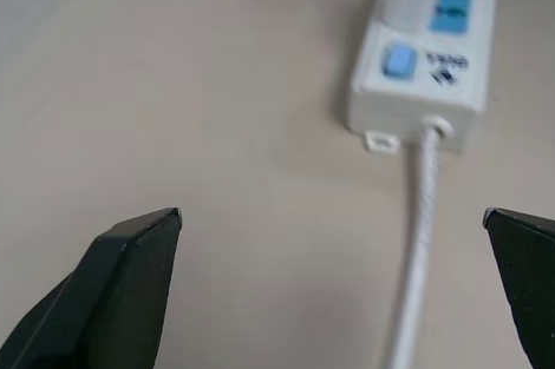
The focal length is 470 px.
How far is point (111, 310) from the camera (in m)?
0.066
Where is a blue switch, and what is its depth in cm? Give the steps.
Pixel: (400, 55)
Edge pixels: (384, 58), (414, 64)
Size in the image = √((414 − 384)² + (64 − 58)²) = 31 px
True size ≈ 1.3 cm
Distance = focal length × true size / size in the image = 470 × 1.3 / 31 = 19.7 cm
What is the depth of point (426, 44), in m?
0.210
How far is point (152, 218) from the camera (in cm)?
9.3
